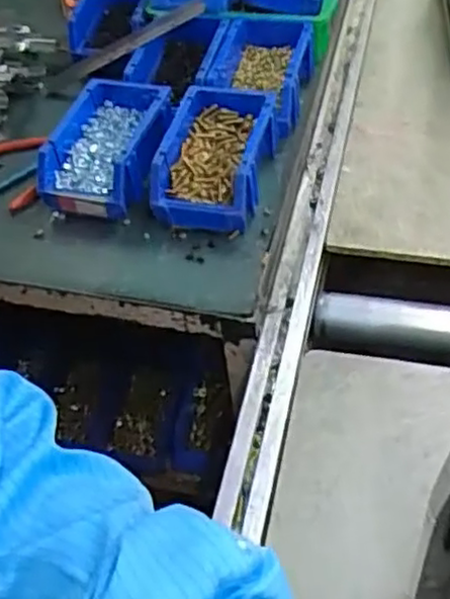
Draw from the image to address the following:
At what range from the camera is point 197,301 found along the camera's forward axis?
656mm

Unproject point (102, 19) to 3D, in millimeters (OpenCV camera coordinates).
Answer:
(-179, -407, 981)

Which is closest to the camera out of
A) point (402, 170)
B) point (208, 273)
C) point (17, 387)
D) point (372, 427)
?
point (17, 387)

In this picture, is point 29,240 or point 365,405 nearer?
point 365,405

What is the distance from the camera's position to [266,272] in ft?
2.234

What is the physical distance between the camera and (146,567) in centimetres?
25.8

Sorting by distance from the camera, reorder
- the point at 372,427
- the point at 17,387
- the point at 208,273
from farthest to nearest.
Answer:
the point at 208,273 > the point at 372,427 > the point at 17,387

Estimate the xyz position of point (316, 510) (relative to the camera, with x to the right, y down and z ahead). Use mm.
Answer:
(71, 162, 548)

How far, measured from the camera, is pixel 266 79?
0.827 metres

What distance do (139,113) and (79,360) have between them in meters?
0.430

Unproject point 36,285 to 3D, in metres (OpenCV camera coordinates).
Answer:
(-0.188, -0.014, 0.697)

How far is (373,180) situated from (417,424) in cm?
30.1

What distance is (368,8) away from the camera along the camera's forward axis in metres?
1.003

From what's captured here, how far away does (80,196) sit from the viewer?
0.719 metres

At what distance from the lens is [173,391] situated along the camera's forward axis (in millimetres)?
1050

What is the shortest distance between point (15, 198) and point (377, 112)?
45.0 cm

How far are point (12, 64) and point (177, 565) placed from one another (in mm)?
793

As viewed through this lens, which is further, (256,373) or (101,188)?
(101,188)

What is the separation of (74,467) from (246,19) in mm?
674

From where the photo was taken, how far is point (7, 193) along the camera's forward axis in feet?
2.593

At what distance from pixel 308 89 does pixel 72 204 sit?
334 millimetres

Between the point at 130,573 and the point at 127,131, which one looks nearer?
the point at 130,573

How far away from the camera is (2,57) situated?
886 millimetres
